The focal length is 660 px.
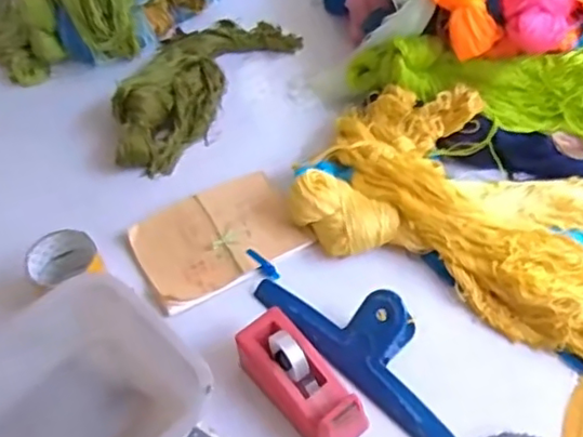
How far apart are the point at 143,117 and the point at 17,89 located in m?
0.305

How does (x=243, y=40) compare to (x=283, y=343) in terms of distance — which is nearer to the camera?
(x=283, y=343)

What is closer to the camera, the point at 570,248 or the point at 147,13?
the point at 570,248

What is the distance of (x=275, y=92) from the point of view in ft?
3.413

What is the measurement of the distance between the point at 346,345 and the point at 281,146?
1.208ft

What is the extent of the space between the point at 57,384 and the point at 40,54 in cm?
66.9

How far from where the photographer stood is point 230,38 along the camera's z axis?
1.087 metres

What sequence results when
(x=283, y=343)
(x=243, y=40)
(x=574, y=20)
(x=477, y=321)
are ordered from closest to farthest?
(x=283, y=343)
(x=477, y=321)
(x=574, y=20)
(x=243, y=40)

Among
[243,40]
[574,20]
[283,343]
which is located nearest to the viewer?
[283,343]

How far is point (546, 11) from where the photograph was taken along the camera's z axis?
0.818 metres

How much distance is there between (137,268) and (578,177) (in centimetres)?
58.1

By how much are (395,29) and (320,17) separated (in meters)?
0.261

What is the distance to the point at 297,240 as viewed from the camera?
2.787 feet

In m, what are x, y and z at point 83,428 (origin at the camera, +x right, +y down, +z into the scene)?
(-0.204, 0.207, 0.650)

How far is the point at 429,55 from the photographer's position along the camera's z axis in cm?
89.7

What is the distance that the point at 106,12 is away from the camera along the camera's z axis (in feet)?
3.356

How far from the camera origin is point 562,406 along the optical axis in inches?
27.29

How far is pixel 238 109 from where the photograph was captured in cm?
101.8

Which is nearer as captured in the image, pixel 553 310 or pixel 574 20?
pixel 553 310

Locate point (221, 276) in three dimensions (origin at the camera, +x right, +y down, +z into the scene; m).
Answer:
(-0.088, 0.073, 0.826)

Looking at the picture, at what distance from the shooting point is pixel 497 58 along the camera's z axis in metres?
0.882

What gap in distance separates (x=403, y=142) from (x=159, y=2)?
1.721ft

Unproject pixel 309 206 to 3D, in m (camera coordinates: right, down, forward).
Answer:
(0.023, -0.016, 0.826)
